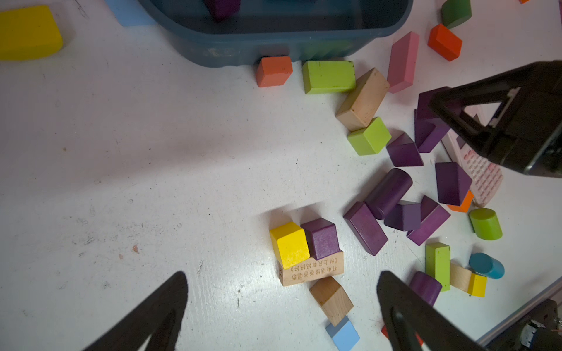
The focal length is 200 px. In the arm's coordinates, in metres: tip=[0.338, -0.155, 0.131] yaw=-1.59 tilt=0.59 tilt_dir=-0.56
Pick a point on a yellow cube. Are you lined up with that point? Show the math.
Yellow cube: at (288, 242)
Spot straight below the gripper: (246, 228)
Offset right in the picture: about 0.035 m
Offset up in the picture: about -0.009 m
Picture right, in the arm's axes = (cos(yaw), sin(yaw)) = (cos(-1.59), sin(-1.59)) = (-0.019, -1.000)
Picture up, in the arm's axes = (-sin(yaw), cos(yaw)) = (1.000, -0.019)
Move = offset right * picture right + offset up * picture up = 0.035 * (-0.019, -1.000) + (-0.009) * (1.000, -0.019) = (-0.010, -0.035) m
Target = tip + move = (0.338, -0.155) + (-0.010, -0.035) = (0.328, -0.190) m
Length of the move = sqrt((-0.010)^2 + (-0.035)^2) = 0.036 m
Lined up (within 0.02 m)? 0.036 >= 0.02, so no
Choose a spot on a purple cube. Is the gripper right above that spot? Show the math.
Purple cube: at (322, 238)
Spot straight below the gripper: (246, 228)
Offset right in the picture: about 0.072 m
Offset up in the picture: about -0.009 m
Picture right, in the arm's axes = (cos(yaw), sin(yaw)) = (cos(-1.59), sin(-1.59)) = (-0.019, -1.000)
Picture up, in the arm's axes = (-sin(yaw), cos(yaw)) = (1.000, -0.019)
Move = offset right * picture right + offset up * picture up = 0.072 * (-0.019, -1.000) + (-0.009) * (1.000, -0.019) = (-0.010, -0.072) m
Target = tip + move = (0.338, -0.155) + (-0.010, -0.072) = (0.328, -0.227) m
Length of the move = sqrt((-0.010)^2 + (-0.072)^2) = 0.073 m
Lined up (within 0.02 m)? 0.073 >= 0.02, so no
